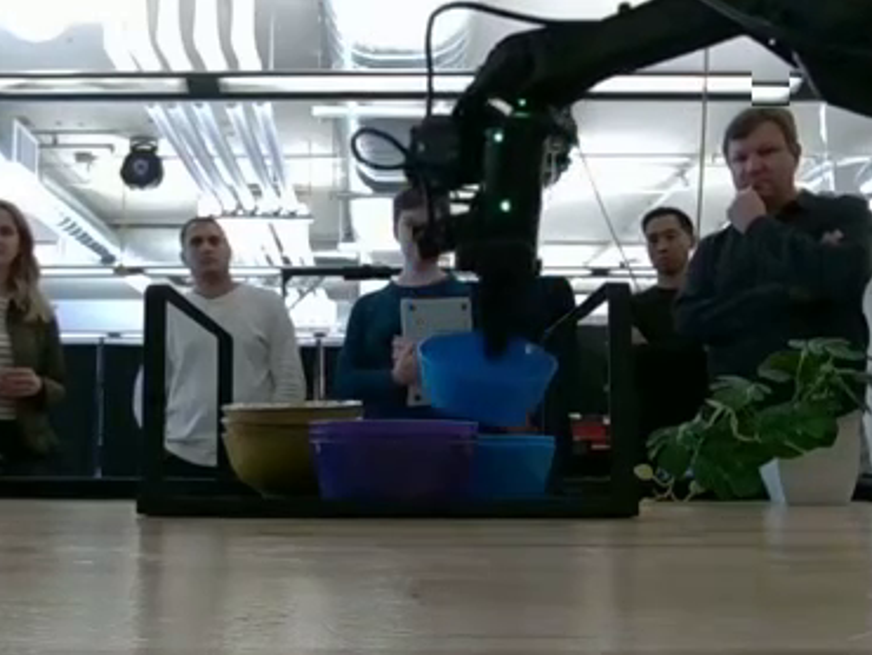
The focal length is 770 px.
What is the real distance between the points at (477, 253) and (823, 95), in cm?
26.5
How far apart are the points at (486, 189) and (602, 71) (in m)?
0.13
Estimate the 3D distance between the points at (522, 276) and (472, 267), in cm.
4.0
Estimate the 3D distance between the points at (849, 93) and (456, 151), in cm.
30.6
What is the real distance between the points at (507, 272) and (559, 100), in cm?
18.3
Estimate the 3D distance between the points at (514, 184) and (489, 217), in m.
0.04
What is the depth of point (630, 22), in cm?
60.6
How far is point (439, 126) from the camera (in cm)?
73.7
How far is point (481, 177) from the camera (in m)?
0.68
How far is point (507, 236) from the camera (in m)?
0.67
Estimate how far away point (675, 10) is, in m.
0.58
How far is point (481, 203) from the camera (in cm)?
67.8
